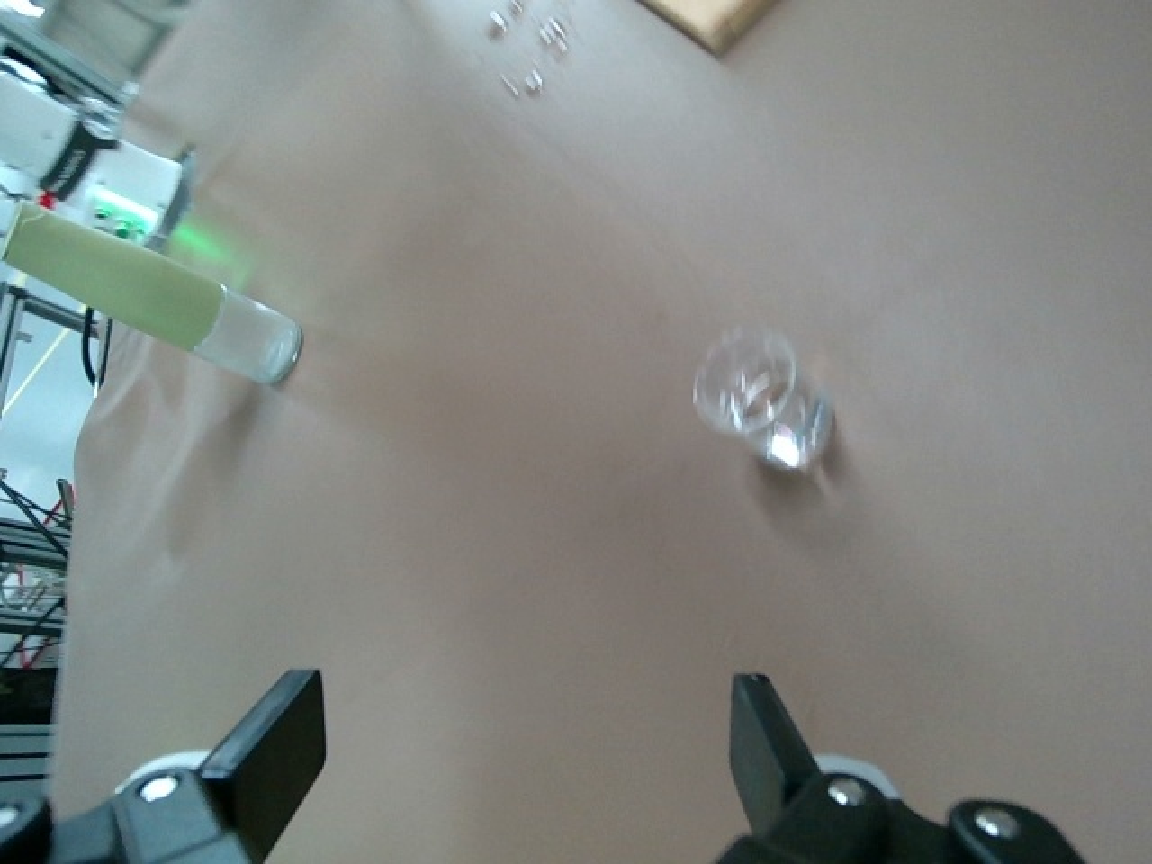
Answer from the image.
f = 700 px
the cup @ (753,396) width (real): 0.05 metres.
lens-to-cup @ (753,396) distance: 0.37 metres.
